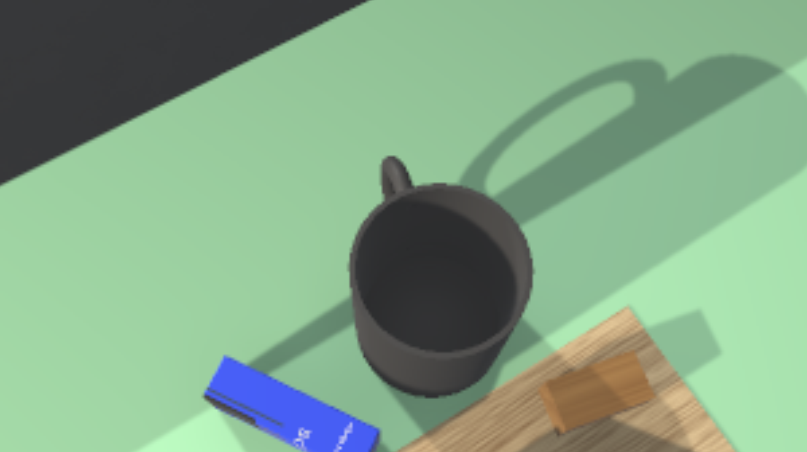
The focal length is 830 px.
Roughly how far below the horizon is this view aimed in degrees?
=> 69 deg
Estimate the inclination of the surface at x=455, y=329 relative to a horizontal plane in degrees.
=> 0 deg
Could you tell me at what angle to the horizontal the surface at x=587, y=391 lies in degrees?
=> 0 deg
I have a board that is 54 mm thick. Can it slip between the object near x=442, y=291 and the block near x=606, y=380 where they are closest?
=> no
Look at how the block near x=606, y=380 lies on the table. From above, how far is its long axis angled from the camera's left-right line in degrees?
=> 20 deg
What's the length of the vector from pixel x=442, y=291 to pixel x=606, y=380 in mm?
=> 105 mm
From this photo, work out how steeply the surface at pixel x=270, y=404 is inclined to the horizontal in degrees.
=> 0 deg
